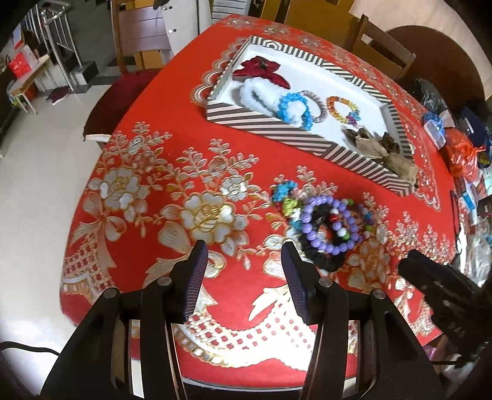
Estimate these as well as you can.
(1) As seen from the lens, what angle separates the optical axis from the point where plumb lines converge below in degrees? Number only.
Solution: 21
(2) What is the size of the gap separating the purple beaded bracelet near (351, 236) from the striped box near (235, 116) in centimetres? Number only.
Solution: 4.9
